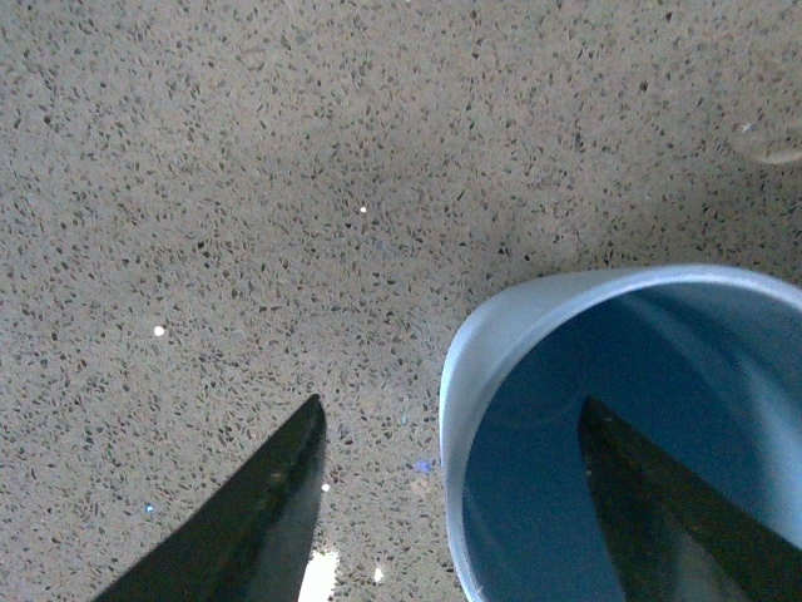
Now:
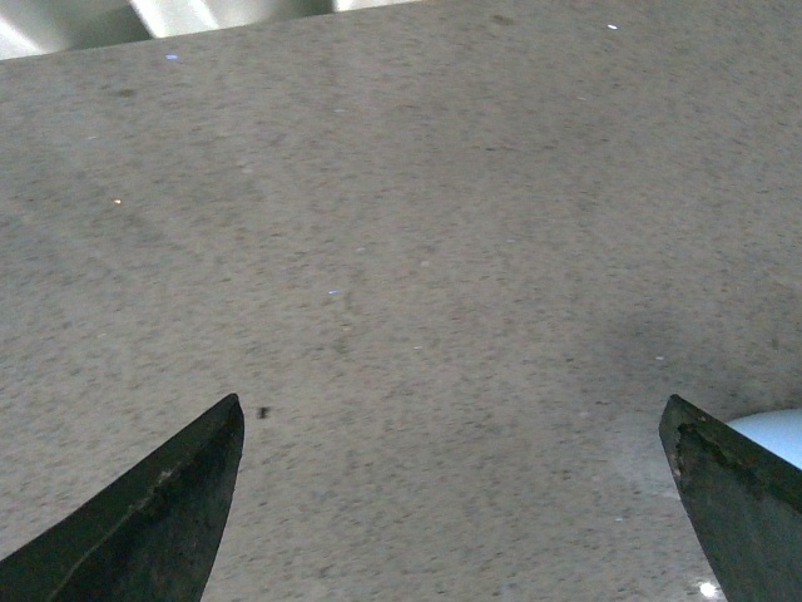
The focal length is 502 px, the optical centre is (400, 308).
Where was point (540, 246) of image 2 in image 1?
[108, 36]
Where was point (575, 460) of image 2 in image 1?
[229, 412]
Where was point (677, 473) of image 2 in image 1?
on the gripper
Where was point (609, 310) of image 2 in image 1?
[254, 137]
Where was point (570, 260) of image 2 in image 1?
[169, 52]
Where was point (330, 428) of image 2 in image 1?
out of view
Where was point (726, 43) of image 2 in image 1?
out of view
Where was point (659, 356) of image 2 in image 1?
[357, 206]
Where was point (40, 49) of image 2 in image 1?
out of view
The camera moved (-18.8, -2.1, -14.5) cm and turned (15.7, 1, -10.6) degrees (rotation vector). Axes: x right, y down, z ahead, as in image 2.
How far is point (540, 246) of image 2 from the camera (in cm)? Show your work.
Same point in image 1: (108, 36)
Lens distortion: small
With the camera's turn undone = (108, 36) rotated by (-15.7, -1, 10.6) degrees = (167, 149)
Disparity in x = 167 - 540 = -373 px
Pixels from centre = 167 - 400 = -233 px
Depth = (focal length * move right - pixels from centre * move ahead) / disparity = (502 * (-18.8) - (-233) * (-14.5)) / (-373) = (-9437.6 - 3378.5) / (-373) = -12816.1 / (-373) = 34.4 cm
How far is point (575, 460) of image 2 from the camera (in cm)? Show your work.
Same point in image 1: (229, 412)
Lens distortion: small
With the camera's turn undone = (229, 412) rotated by (-15.7, -1, 10.6) degrees = (171, 529)
Disparity in x = 171 - 575 = -404 px
Pixels from centre = 171 - 400 = -229 px
Depth = (focal length * move right - pixels from centre * move ahead) / disparity = (502 * (-18.8) - (-229) * (-14.5)) / (-404) = (-9437.6 - 3320.5) / (-404) = -12758.1 / (-404) = 31.6 cm
